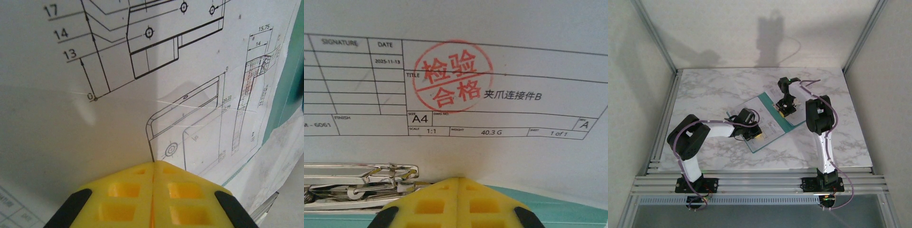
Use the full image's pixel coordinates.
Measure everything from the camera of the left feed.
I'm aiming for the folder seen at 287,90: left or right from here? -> right
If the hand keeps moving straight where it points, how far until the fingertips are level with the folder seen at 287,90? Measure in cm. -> roughly 10.3 cm
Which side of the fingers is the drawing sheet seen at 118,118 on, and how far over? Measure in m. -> 0.013 m left
